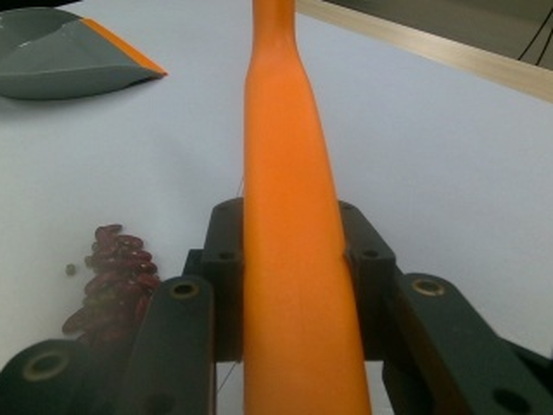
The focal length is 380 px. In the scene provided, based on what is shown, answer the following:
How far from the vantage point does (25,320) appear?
15.9cm

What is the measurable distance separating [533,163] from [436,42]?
0.743 feet

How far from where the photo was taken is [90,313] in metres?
0.161

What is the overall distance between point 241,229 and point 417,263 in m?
0.122

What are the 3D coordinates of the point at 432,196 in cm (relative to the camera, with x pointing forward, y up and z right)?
(21.8, 0.6, 8.8)

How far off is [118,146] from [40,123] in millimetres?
76

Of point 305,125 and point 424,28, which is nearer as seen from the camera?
point 305,125

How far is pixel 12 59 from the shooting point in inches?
13.31

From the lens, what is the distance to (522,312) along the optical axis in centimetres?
16.9

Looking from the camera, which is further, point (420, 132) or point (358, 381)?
point (420, 132)

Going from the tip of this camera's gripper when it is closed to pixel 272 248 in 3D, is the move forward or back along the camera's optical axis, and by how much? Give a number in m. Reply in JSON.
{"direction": "back", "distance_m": 0.028}

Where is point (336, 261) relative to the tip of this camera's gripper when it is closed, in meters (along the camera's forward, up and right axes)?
(-0.030, -0.006, 0.013)

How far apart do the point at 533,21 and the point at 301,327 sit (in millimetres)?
1398

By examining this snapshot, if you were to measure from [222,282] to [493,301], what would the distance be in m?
0.144

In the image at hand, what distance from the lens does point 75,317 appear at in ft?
0.526

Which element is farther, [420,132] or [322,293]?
[420,132]

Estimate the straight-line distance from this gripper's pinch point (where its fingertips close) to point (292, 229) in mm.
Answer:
25

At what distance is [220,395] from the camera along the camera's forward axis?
0.448 ft

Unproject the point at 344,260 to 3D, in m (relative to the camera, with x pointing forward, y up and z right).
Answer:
(0.084, -0.012, 0.015)

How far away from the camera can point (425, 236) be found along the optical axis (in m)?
0.198

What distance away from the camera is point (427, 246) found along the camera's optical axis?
0.193 m

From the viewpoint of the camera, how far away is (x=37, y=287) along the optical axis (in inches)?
6.72

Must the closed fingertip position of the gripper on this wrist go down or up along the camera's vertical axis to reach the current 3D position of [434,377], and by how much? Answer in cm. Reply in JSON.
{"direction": "down", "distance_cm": 1.8}

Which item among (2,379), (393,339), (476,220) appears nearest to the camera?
(2,379)

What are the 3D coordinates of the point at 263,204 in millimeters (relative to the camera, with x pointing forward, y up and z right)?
(93, 1, -3)

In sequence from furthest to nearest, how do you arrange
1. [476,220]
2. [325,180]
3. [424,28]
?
[424,28] > [476,220] > [325,180]

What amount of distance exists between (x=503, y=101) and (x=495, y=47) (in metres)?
1.151
